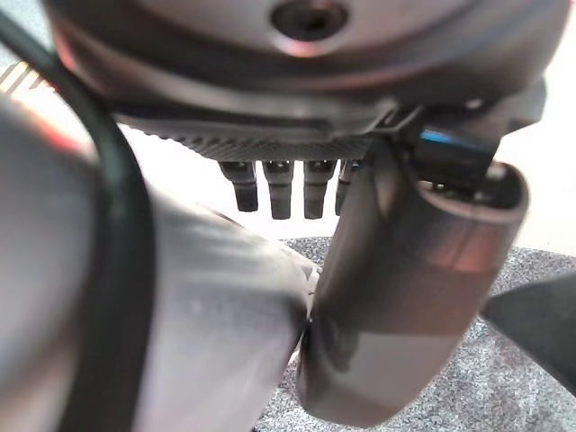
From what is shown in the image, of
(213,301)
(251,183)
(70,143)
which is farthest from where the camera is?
(251,183)

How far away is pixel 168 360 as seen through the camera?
7.0cm

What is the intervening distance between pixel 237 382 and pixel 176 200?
5.9 centimetres

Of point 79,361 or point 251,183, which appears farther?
point 251,183

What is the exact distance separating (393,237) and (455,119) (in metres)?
0.028

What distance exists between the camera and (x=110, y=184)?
0.060 m

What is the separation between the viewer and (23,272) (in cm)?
5.5

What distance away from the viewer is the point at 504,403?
0.463 meters

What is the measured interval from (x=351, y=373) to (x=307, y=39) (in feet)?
0.288

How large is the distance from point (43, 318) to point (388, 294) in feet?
0.255

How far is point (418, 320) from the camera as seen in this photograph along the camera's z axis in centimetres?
6.8

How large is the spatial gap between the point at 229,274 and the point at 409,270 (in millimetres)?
50

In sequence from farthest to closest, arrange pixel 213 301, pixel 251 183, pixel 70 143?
pixel 251 183, pixel 213 301, pixel 70 143

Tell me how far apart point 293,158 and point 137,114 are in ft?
0.153

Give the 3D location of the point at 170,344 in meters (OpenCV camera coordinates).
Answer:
(-0.034, 0.030, 0.070)

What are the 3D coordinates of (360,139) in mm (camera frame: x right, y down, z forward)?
(15, -23, 72)

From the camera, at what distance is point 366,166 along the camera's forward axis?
71 millimetres

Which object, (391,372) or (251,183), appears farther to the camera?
(251,183)

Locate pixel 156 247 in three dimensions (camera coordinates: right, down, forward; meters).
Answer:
(-0.038, 0.005, 0.070)

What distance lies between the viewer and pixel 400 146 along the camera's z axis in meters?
0.062

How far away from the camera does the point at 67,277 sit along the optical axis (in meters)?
0.060

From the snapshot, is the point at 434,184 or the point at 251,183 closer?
the point at 434,184

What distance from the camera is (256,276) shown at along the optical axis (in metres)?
0.090
